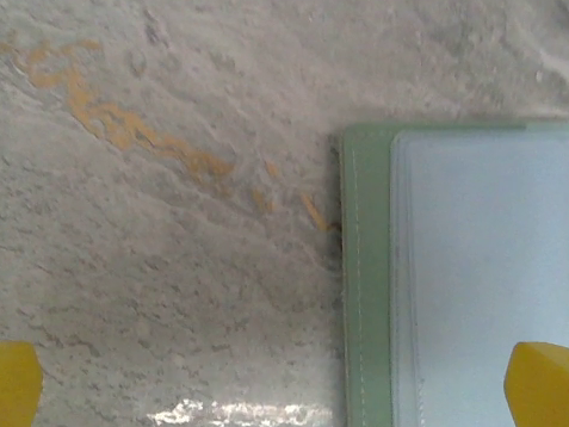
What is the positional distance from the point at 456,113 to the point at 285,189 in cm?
5.7

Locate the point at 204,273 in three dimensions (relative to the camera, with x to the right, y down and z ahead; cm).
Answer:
(-2.3, 1.7, 13.2)

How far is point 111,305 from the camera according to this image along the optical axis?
129 millimetres

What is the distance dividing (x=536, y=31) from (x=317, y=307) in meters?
0.11

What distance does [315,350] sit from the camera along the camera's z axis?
0.455 ft

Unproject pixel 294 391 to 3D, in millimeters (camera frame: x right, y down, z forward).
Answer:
(3, 52, 138)

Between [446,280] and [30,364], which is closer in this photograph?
[30,364]

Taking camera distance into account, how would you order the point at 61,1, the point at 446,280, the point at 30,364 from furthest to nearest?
the point at 446,280
the point at 61,1
the point at 30,364

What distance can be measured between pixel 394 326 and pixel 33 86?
0.392ft

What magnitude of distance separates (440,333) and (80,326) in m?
0.10

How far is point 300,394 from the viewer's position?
13.9 cm

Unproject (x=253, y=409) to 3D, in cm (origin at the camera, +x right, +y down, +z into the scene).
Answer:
(-0.9, 5.6, 13.7)

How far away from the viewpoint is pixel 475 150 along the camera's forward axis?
0.14m

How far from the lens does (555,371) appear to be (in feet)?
0.27

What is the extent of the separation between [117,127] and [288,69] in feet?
0.17

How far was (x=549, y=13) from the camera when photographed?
0.14m

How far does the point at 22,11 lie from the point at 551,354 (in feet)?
0.48

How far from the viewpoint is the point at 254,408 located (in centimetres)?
13.7

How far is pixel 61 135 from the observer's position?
12.4 cm

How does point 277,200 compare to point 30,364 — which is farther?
point 277,200

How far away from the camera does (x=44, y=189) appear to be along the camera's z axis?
12.4 centimetres

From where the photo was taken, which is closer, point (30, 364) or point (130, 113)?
point (30, 364)

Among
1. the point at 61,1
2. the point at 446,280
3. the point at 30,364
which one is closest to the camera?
the point at 30,364
